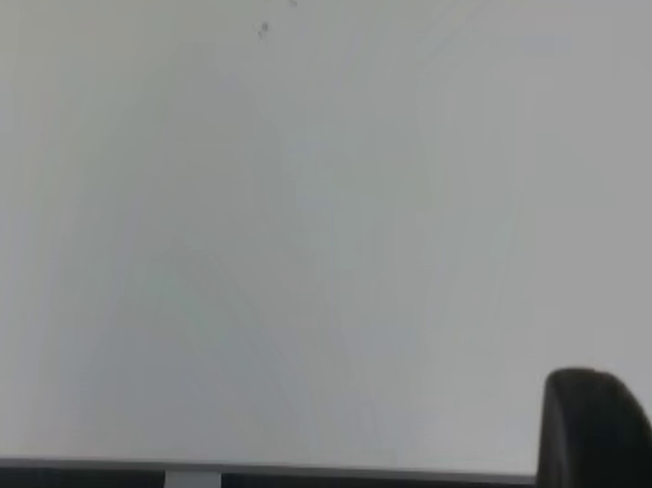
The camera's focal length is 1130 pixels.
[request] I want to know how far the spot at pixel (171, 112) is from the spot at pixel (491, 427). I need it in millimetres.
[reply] 209 millimetres
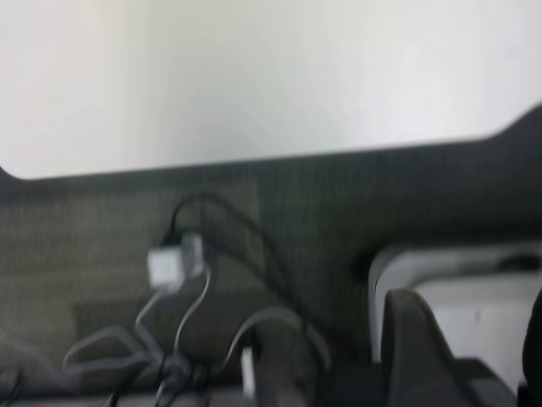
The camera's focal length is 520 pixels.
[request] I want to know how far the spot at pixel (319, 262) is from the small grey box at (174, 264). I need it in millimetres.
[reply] 371 millimetres
